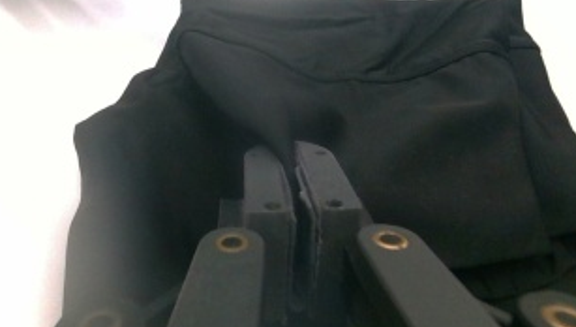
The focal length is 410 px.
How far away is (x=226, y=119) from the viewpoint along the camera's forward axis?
0.535 feet

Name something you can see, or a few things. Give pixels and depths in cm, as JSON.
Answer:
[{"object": "cloth", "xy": [417, 85], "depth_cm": 21.7}]

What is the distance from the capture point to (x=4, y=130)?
193 millimetres

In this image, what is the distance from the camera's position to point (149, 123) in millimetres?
171

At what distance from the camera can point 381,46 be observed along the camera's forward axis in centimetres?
23.1

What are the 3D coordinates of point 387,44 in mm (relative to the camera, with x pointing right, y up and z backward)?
(55, 67, -232)

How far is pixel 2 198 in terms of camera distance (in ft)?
0.567

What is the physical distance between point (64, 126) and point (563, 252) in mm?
225

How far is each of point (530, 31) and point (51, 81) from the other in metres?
0.271

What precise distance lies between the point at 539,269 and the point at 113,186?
163mm

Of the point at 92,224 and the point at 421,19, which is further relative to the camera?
the point at 421,19

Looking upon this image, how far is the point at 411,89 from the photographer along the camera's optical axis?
8.45 inches

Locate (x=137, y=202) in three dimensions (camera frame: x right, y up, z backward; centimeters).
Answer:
(-5.9, -1.5, -15.5)

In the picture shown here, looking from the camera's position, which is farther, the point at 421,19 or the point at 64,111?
the point at 421,19

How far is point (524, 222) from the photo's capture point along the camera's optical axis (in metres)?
0.173

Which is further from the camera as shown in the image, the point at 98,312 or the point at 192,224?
the point at 192,224

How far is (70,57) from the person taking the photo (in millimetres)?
223

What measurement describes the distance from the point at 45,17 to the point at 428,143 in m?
0.238
